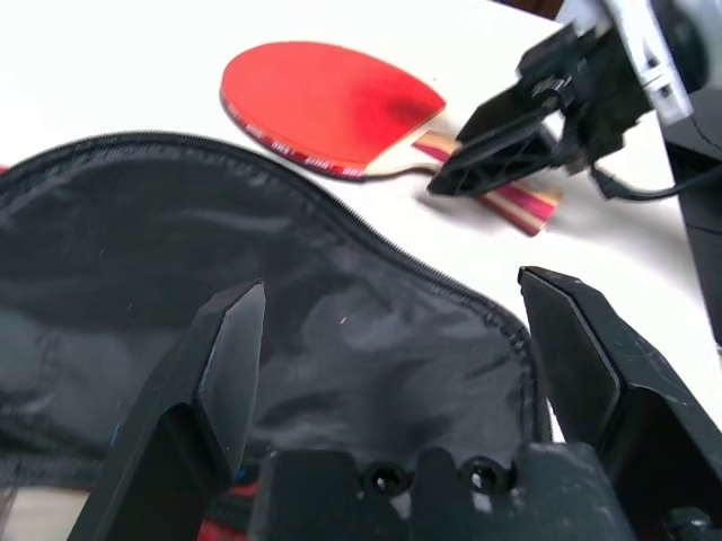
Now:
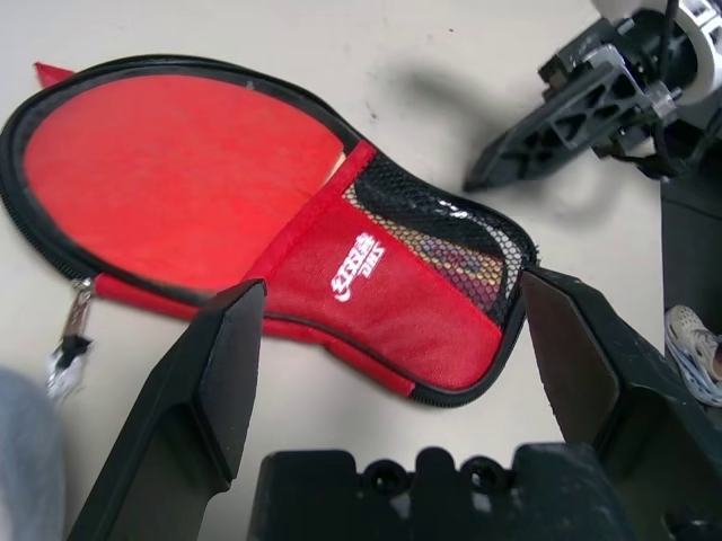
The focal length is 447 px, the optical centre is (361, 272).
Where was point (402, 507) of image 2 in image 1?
on the gripper
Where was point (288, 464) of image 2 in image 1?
on the gripper
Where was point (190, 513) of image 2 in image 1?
on the gripper
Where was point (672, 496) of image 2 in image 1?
on the gripper
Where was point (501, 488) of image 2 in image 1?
on the gripper
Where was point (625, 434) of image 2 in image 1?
on the gripper
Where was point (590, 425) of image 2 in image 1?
on the gripper
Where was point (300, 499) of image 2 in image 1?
on the gripper
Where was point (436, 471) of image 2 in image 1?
on the gripper
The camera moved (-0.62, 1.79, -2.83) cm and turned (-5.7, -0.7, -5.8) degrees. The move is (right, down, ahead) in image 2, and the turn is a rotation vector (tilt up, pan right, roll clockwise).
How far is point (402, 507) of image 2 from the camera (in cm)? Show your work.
Same point in image 1: it moves with the camera, so can't triangulate
Depth by eye ≈ 5.7 cm
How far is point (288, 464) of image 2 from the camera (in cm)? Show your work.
Same point in image 1: it moves with the camera, so can't triangulate
Depth by eye ≈ 6.4 cm
